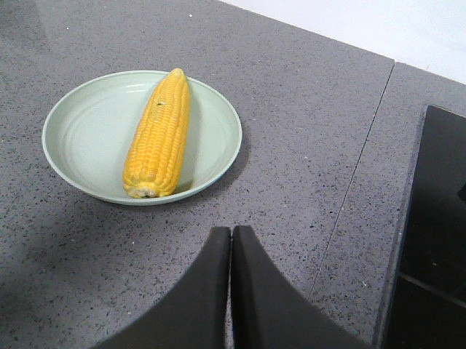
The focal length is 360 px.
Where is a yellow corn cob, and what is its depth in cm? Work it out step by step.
Pixel: (154, 159)
Opposite edges: (137, 129), (186, 138)
Size in pixels = √((186 − 137)² + (138 − 129)²) = 50 px
Physical size ≈ 4.6 cm
Depth = focal length × physical size ÷ size in pixels = 360 × 4.6 ÷ 50 = 33.1 cm
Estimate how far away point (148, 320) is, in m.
0.07
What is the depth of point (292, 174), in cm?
38.2
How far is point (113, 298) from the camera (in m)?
0.27
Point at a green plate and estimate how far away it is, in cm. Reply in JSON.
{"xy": [89, 127], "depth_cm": 38.2}
